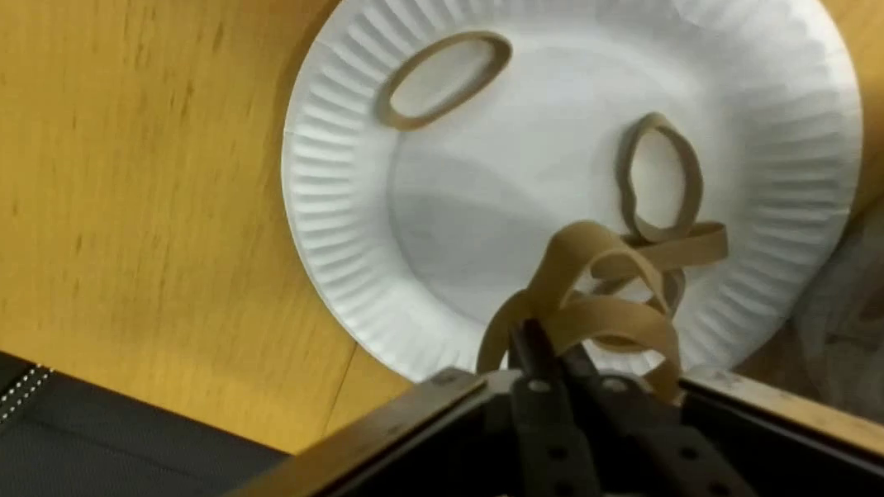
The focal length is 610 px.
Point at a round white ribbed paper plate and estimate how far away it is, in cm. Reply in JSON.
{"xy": [428, 207], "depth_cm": 27.3}
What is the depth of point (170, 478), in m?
0.406
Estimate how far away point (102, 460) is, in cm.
40.3
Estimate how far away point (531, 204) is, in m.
0.264
